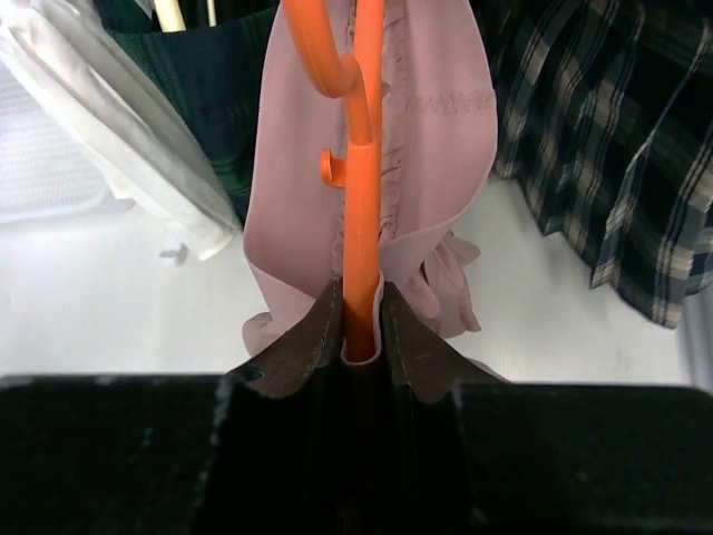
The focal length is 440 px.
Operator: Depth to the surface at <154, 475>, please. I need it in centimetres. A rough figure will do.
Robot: about 3 centimetres
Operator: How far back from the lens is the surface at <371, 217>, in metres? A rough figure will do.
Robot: about 0.14 metres
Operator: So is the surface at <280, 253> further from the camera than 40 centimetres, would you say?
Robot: no
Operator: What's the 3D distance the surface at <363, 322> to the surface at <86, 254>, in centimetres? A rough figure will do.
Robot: about 41 centimetres
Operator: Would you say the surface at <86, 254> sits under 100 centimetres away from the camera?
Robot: yes
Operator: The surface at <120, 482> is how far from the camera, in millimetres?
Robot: about 35 millimetres
